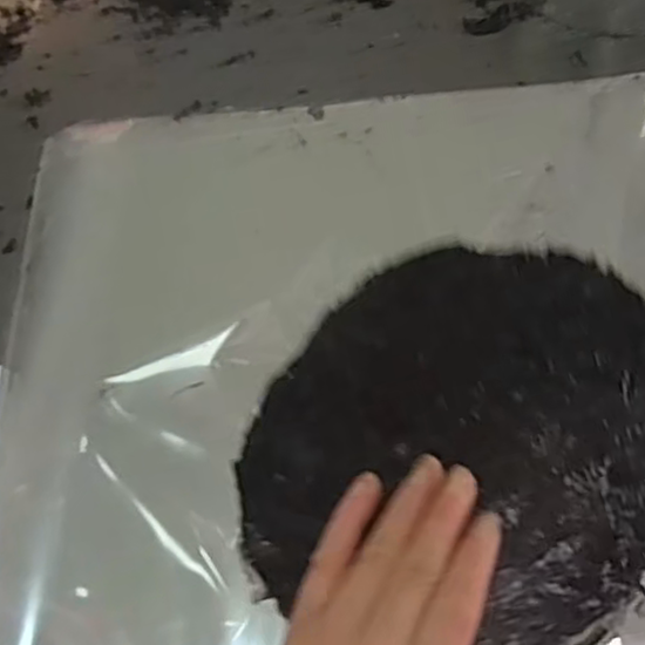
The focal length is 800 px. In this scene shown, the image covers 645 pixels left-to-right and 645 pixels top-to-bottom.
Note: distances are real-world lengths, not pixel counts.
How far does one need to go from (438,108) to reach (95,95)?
27.8cm

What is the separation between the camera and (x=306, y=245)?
550mm

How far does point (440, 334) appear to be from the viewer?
0.370 m

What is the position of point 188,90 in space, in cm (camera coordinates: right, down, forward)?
(-10.6, -18.7, 64.8)

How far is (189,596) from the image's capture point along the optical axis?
18.47 inches

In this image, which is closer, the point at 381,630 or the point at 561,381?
the point at 381,630

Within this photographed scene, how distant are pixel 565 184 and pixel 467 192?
0.069 meters

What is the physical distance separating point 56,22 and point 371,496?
0.560 metres

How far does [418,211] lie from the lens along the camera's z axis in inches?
21.70

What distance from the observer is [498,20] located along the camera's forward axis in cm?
65.6

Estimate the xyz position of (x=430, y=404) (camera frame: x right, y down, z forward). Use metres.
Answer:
(0.049, 0.035, 0.353)

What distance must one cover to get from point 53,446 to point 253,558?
17.9 cm

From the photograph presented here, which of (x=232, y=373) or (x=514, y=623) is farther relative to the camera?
(x=232, y=373)

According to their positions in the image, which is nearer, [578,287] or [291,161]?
[578,287]

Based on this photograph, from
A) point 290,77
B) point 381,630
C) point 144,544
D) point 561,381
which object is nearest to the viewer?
point 381,630

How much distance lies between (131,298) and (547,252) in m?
0.273

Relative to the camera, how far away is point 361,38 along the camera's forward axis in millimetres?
659

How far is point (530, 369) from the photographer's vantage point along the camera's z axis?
342mm

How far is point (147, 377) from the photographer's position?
494mm

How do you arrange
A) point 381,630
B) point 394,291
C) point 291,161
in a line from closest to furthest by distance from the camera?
point 381,630 < point 394,291 < point 291,161

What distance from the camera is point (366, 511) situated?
316mm

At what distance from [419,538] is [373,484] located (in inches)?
1.25

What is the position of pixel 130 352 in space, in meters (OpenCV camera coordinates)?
(-0.114, 0.017, 0.511)
